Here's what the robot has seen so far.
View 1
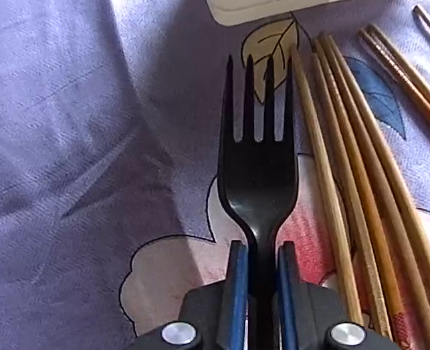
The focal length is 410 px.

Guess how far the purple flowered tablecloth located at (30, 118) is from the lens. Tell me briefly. 194 millimeters, roughly.
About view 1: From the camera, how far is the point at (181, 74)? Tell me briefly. Estimated at 200 millimeters.
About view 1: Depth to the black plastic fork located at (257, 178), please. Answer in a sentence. The black plastic fork located at (257, 178) sits about 129 millimeters away.
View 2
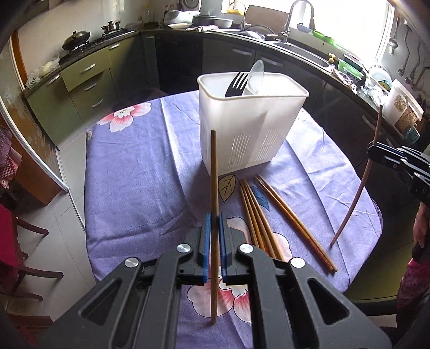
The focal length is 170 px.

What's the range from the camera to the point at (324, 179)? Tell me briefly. Somewhere near 294 millimeters.
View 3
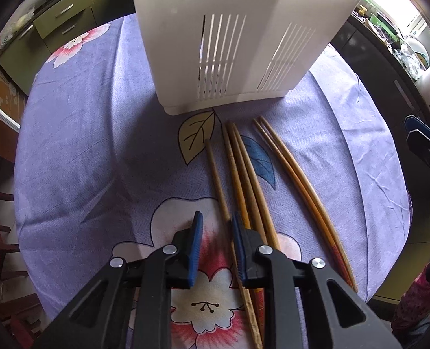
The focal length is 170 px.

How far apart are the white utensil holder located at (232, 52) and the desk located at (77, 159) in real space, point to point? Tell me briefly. Roughly 159 millimeters in a straight line.
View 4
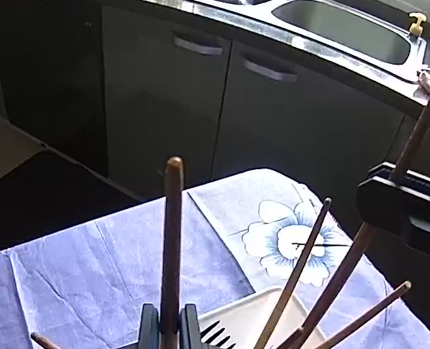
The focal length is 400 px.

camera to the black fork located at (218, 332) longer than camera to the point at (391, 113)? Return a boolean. False
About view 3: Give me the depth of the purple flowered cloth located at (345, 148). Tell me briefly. 161 millimeters or so.
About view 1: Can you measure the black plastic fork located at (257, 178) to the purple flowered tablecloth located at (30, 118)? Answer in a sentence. My estimate is 130 millimeters.
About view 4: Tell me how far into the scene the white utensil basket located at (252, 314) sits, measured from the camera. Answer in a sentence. The depth is 248 millimeters.
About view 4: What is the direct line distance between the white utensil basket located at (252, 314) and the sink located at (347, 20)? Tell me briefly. About 1068 millimeters apart.
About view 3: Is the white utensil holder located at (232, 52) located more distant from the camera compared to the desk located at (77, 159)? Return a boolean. False
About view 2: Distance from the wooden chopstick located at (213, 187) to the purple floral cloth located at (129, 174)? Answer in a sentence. It comes to 213 millimeters.
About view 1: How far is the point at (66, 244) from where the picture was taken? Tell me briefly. Maybe 179 millimeters.
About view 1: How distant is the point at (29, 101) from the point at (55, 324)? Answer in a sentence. I get 111 millimeters.
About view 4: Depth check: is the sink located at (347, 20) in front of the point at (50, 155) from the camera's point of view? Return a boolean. True
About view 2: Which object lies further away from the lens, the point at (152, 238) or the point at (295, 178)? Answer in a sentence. The point at (295, 178) sits farther back.
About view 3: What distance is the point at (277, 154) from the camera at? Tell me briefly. Depth: 146 millimeters.
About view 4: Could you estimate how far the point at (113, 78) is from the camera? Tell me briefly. Roughly 1136 millimeters from the viewpoint.
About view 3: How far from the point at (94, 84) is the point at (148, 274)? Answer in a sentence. That's roughly 206 millimeters.
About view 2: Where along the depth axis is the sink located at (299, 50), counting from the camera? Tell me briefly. Estimated at 790 millimeters.
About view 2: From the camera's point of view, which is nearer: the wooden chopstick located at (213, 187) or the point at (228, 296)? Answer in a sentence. That would be the wooden chopstick located at (213, 187).
